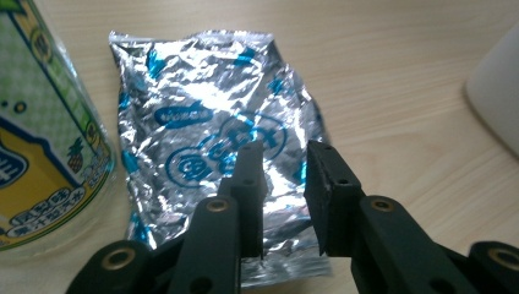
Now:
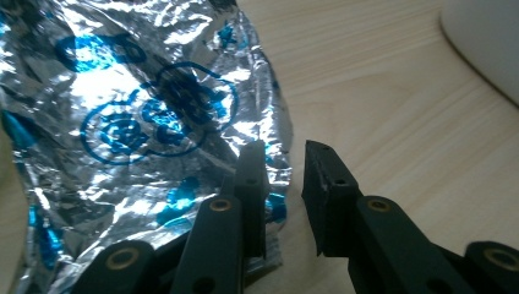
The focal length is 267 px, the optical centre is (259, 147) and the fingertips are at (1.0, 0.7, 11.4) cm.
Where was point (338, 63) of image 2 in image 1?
[378, 120]
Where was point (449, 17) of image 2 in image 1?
[475, 86]
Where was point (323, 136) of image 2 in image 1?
[369, 184]
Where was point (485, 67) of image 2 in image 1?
[506, 137]
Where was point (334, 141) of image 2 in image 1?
[378, 189]
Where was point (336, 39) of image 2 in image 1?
[376, 99]
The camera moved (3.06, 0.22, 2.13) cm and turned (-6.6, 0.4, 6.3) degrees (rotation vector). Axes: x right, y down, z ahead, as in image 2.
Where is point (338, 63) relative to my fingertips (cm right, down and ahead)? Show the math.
Match in image 1: (378, 120)
Lens distortion: small
Without the rotation = (378, 120) rotated by (6.6, -0.4, -6.3) degrees = (373, 75)
Shift in x = 373 − 338 = 35 px
Pixels from centre = 373 − 259 = 114 px
Depth = (focal length × move right − pixels from centre × move ahead) / shift = (267 × 3.06 − 114 × 2.13) / 35 = (817.02 − 242.82) / 35 = 574.2 / 35 = 16.4 cm
Right of the camera = (x − centre x) × depth / focal length = (338 − 259) × 16.4 / 267 = 4.9 cm
Down from the camera = (y − centre y) × depth / focal length = (63 − 147) × 16.4 / 267 = -5.2 cm
From the fingertips = (right, down, depth) − fingertips = (4.9, -5.2, 16.4) − (1.0, 0.7, 11.4) = (3.9, -5.9, 5.0) cm
If I closed now, would that point be between the fingertips? no
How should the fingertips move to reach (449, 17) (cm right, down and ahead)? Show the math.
Match in image 1: (475, 86)
Lens distortion: small
Without the rotation = (475, 86) rotated by (6.6, -0.4, -6.3) degrees = (470, 29)
Shift in x = 470 − 449 = 21 px
Pixels from centre = 470 − 259 = 211 px
Depth = (focal length × move right − pixels from centre × move ahead) / shift = (267 × 3.06 − 211 × 2.13) / 21 = (817.02 − 449.43) / 21 = 367.59 / 21 = 17.5 cm
Right of the camera ≈ 12.6 cm
Down from the camera ≈ -8.6 cm
From the fingertips = (right, down, depth) − fingertips = (12.6, -8.6, 17.5) − (1.0, 0.7, 11.4) = (11.6, -9.3, 6.1) cm
If I closed now, would that point be between the fingertips? no
